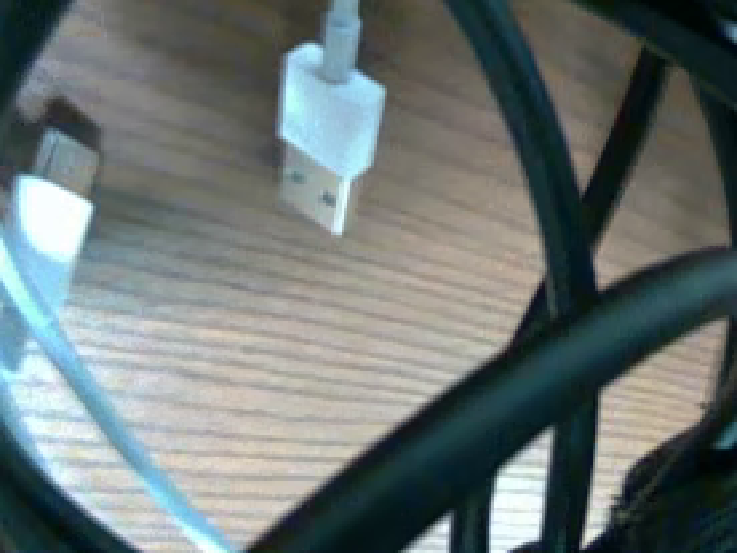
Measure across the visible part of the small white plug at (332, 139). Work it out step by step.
Actual size ≈ 1.5 cm
Endpoints: (277, 132), (376, 145)
Size in the image = sqrt((376 - 277)^2 + (145 - 132)^2) = 100 px
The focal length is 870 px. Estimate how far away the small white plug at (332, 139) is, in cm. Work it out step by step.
Depth = focal length * actual size / size in the image = 870 * 1.5 / 100 = 13.1 cm
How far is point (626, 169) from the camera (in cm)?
16.5
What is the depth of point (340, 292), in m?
0.16
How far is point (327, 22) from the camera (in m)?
0.12
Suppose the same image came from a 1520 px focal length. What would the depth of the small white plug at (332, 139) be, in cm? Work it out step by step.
Depth = focal length * actual size / size in the image = 1520 * 1.5 / 100 = 22.8 cm
